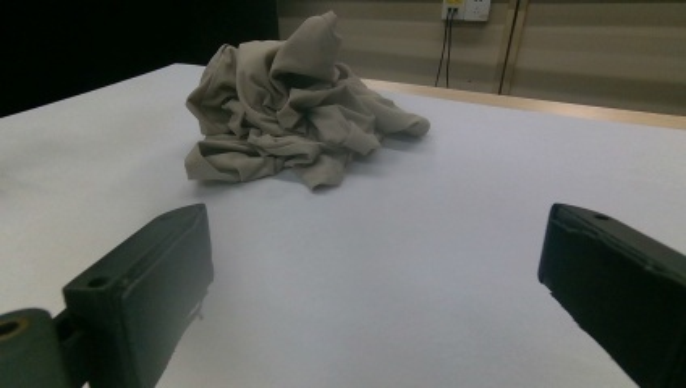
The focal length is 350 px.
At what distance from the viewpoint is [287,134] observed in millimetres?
301

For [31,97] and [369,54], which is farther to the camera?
[369,54]

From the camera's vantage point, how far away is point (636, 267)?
6.7 centimetres

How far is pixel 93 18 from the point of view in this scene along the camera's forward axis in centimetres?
91.3

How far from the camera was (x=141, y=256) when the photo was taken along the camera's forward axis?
0.066 m

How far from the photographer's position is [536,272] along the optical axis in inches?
7.84

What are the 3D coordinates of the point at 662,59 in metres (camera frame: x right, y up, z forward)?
(1.079, 0.454, 1.180)

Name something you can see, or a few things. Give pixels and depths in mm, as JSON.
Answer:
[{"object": "cloth", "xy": [292, 113], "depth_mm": 295}]

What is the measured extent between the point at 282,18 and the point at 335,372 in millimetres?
1805

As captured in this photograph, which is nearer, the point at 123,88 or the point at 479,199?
the point at 479,199

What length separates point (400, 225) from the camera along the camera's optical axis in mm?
240

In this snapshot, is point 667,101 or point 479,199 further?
point 667,101

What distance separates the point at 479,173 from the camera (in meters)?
0.290

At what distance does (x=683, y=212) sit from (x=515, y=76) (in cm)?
133.2

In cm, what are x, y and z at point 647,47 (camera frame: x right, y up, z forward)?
(103.0, 49.2, 117.9)

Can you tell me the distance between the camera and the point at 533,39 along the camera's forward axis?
130.1 cm

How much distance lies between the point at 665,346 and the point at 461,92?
497 mm

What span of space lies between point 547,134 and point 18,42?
1.092 meters
